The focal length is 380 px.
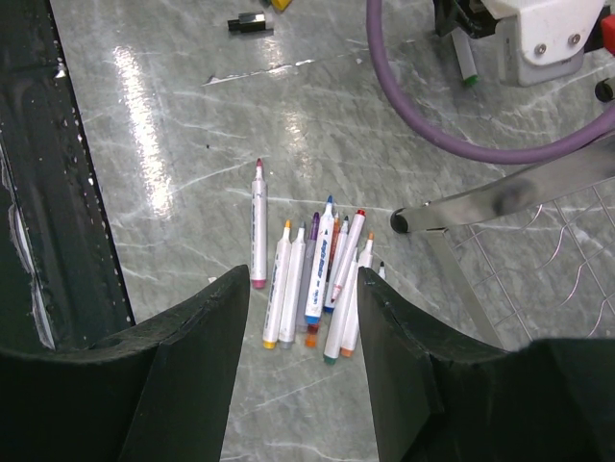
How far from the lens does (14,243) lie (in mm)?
307

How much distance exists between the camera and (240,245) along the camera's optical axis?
33.5cm

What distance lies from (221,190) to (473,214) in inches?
8.23

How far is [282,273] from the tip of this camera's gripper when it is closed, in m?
0.183

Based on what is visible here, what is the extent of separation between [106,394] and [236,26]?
354mm

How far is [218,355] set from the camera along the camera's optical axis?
10.5 centimetres

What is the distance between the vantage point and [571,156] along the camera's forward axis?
0.176 metres

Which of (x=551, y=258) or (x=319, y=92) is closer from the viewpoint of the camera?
(x=319, y=92)

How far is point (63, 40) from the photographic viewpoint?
1.063ft

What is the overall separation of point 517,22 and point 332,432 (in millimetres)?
338

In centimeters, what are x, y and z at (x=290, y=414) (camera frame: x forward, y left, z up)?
(33.4, 2.1, -16.4)

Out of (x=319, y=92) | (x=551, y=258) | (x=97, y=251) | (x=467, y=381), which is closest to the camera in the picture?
(x=467, y=381)

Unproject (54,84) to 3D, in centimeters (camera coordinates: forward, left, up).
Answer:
(32.0, 22.3, 12.4)

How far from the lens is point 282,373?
0.334 meters

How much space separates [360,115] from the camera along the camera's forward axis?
1.166 ft

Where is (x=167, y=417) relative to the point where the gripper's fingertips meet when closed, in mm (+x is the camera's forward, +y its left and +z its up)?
(-78, 23, -17)

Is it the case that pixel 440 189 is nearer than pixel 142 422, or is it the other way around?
pixel 142 422

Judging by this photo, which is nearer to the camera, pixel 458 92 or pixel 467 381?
pixel 467 381

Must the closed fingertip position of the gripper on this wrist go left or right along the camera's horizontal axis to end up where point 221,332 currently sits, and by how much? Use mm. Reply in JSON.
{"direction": "left", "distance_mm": 21}

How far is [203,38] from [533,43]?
0.268m

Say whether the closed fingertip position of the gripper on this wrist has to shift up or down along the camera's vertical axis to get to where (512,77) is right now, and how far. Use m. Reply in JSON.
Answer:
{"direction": "up", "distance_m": 0.111}

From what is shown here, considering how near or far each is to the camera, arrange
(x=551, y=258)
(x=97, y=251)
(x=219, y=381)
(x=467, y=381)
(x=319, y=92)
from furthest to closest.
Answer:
(x=551, y=258) → (x=319, y=92) → (x=97, y=251) → (x=219, y=381) → (x=467, y=381)

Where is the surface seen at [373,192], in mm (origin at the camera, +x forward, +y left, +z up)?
(353, -55, 34)

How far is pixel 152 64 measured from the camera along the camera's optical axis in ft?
1.093

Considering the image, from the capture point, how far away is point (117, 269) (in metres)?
0.320

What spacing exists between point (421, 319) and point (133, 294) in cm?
29.4

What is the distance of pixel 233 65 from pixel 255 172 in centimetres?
10.0
